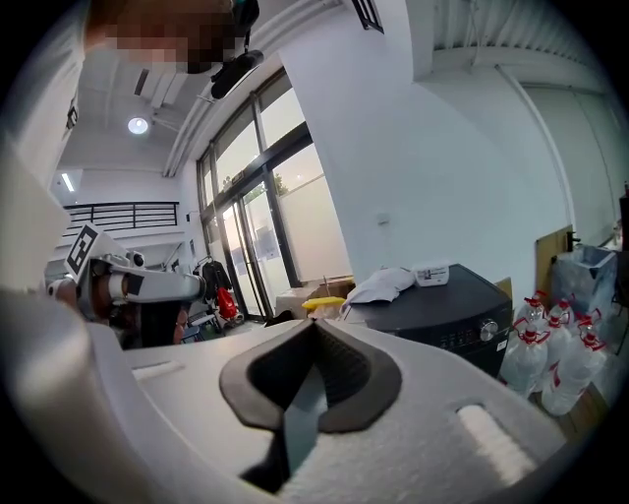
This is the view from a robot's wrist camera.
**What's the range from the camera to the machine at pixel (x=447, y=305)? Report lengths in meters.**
0.37 m

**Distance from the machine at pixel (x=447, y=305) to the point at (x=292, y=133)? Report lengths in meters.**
2.29 m

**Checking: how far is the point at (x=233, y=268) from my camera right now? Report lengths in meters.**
2.84 m

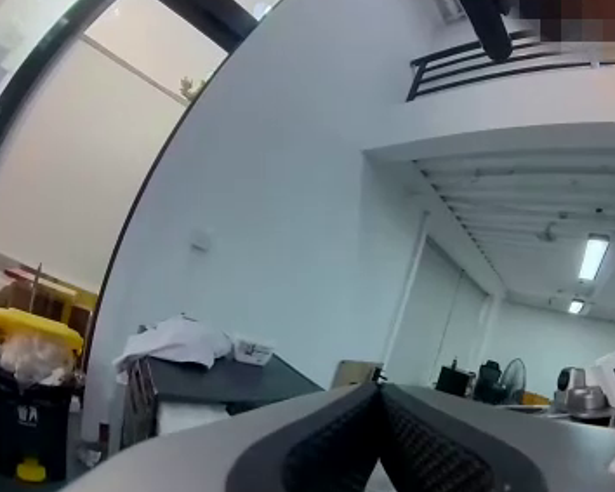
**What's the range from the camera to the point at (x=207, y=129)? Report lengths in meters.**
1.39 m

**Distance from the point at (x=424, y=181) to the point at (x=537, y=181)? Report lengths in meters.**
1.07 m

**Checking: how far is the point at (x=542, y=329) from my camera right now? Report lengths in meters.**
3.53 m

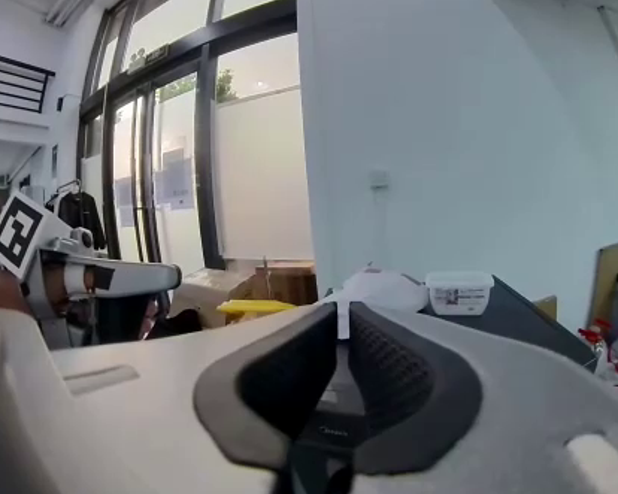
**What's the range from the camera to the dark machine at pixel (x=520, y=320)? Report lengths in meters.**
0.40 m

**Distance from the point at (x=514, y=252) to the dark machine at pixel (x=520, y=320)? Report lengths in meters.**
0.76 m

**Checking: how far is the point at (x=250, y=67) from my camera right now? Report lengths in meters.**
1.40 m

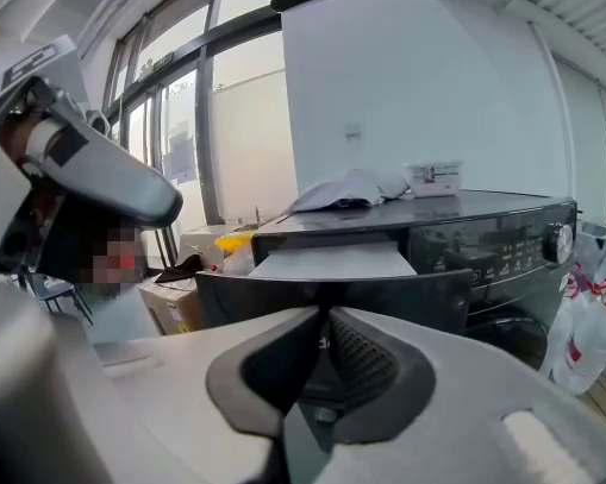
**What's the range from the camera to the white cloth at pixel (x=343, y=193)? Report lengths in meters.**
0.36 m

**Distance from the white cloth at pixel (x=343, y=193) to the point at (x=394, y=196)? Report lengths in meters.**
0.17 m

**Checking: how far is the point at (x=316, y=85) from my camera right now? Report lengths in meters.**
0.86 m

